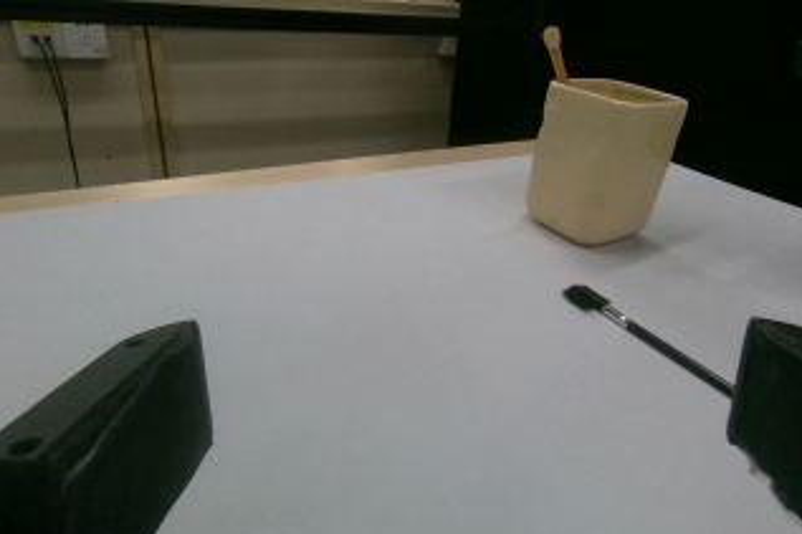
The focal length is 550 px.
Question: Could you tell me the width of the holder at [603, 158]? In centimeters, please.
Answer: about 10.0 cm

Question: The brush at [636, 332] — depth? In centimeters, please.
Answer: about 32.8 cm

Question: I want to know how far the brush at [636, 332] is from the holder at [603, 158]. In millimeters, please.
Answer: about 135 mm

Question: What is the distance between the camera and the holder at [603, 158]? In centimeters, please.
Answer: about 38.9 cm

